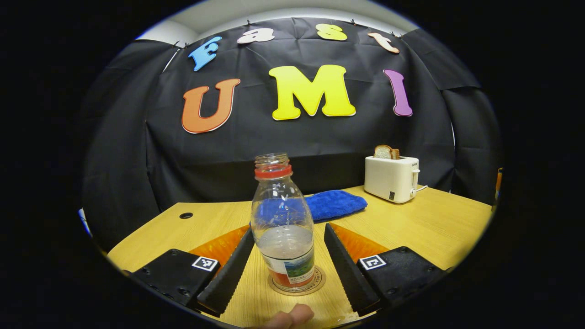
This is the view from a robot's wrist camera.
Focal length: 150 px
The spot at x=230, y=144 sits 48.8 centimeters from the camera.
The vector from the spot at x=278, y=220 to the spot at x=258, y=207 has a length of 2.0 centimeters.
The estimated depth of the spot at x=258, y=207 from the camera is 10.9 centimeters.
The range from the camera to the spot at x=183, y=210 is 40.5 centimeters.
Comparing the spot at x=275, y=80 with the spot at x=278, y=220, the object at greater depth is the spot at x=275, y=80.
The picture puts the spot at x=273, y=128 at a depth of 49.7 centimeters.
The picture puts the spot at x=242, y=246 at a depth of 10.0 centimeters.
